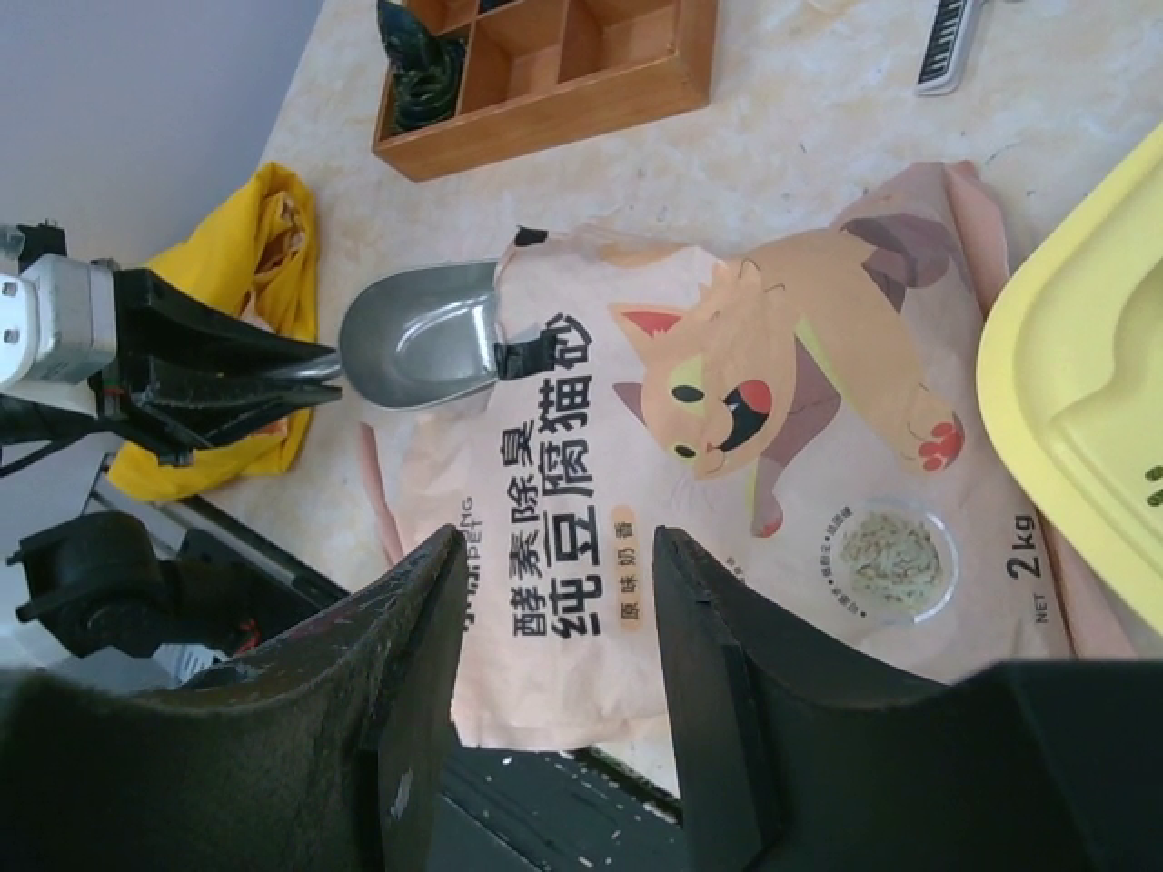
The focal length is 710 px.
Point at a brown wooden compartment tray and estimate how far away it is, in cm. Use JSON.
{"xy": [558, 71], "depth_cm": 46.2}
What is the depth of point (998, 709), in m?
0.037
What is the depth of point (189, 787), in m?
0.045
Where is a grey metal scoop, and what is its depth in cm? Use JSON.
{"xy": [418, 335], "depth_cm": 40.8}
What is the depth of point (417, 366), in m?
0.404
